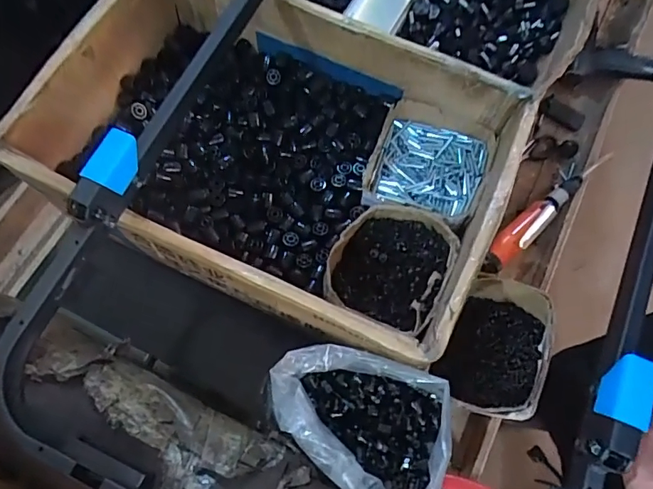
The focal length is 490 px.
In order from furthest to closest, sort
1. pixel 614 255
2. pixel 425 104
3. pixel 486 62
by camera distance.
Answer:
pixel 614 255
pixel 486 62
pixel 425 104

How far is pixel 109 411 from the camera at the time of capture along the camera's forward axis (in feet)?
1.346

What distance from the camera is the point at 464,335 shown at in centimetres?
64.4

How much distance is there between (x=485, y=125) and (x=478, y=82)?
74 mm

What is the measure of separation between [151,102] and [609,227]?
3.860 ft

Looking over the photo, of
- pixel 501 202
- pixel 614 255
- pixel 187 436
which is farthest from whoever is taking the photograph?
pixel 614 255

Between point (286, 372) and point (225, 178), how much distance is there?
0.305 m

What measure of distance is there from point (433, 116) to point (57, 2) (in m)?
1.244

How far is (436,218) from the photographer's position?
59.6 cm

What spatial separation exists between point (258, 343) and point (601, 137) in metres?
0.598

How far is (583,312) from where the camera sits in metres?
1.415

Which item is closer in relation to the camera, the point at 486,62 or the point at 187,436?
the point at 187,436

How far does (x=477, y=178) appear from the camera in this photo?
2.095 ft

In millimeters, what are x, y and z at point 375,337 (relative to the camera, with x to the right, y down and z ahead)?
(46, 89, 460)

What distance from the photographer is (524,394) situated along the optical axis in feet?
1.923

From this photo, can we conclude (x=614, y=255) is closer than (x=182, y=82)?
No

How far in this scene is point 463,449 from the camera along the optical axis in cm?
64.0

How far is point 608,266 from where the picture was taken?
1.350 m

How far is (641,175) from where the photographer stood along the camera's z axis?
1.200m

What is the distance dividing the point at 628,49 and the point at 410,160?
43.2 cm

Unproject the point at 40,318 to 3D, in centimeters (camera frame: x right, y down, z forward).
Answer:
(-24.8, 6.4, 42.1)

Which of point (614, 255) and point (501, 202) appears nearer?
point (501, 202)

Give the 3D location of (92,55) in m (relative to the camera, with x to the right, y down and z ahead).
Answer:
(-0.291, -0.234, 0.602)
